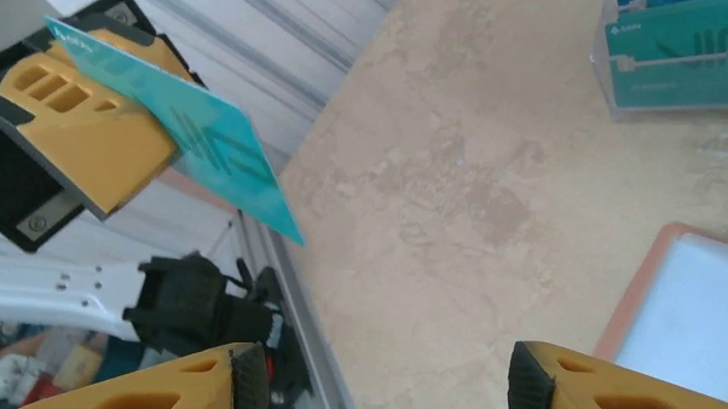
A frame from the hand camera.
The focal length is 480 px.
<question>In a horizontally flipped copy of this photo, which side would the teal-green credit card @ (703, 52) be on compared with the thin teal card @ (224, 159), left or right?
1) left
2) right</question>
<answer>1</answer>
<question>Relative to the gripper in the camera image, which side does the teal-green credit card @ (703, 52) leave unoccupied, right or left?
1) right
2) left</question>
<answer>2</answer>
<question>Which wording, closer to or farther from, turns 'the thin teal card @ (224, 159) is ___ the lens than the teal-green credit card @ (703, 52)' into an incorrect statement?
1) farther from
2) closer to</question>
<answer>1</answer>
